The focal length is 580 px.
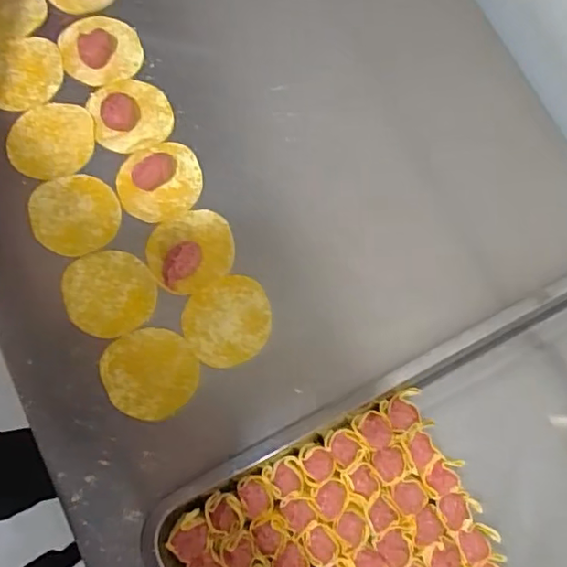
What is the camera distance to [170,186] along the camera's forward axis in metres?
0.590

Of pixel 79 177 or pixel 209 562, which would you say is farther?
pixel 79 177

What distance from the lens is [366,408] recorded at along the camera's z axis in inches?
20.17

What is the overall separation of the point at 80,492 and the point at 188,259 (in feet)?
0.741

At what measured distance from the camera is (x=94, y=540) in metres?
0.501

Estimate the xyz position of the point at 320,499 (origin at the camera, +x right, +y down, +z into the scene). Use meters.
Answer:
(0.031, 0.182, 0.485)

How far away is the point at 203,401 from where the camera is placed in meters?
0.534

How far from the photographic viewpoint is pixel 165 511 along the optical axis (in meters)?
0.470

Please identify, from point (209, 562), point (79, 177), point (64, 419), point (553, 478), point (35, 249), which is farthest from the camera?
point (553, 478)

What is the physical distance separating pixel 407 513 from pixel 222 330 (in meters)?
0.232

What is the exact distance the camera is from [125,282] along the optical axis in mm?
565

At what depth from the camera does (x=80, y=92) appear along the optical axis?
0.619m

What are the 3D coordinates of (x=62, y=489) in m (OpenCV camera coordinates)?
(-0.193, 0.181, 0.515)

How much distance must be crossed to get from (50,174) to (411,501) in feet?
1.525

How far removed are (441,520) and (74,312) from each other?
0.380 metres

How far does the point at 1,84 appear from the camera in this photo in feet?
2.004

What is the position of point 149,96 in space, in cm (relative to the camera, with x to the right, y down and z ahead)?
(-14.0, -19.7, 61.8)

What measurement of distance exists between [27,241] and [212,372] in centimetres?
37.4

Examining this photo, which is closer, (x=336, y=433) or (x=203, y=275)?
(x=336, y=433)

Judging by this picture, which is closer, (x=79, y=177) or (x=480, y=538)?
(x=480, y=538)

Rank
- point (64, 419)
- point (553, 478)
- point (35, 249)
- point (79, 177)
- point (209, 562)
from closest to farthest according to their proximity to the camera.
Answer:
point (209, 562)
point (64, 419)
point (79, 177)
point (35, 249)
point (553, 478)

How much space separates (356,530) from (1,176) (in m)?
0.584

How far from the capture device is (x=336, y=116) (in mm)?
632
